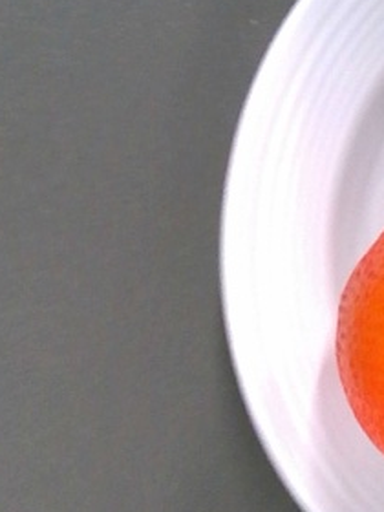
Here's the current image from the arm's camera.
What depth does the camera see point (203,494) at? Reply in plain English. About 21.1 cm.
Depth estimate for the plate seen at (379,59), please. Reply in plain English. About 18.8 cm.
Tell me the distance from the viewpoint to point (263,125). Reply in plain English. 18.0 cm.
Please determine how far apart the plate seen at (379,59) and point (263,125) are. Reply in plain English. Roughly 3.8 cm.
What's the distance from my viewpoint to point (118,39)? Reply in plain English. About 20.8 cm from the camera.
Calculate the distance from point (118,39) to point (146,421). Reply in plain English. approx 11.0 cm
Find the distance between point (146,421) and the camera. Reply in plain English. About 20.8 cm.
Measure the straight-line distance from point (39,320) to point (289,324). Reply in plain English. roughly 7.0 cm
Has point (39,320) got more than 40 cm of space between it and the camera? No
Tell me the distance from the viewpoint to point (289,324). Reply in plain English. It's roughly 18.4 cm from the lens.
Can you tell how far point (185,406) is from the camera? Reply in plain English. 21.0 cm, roughly.
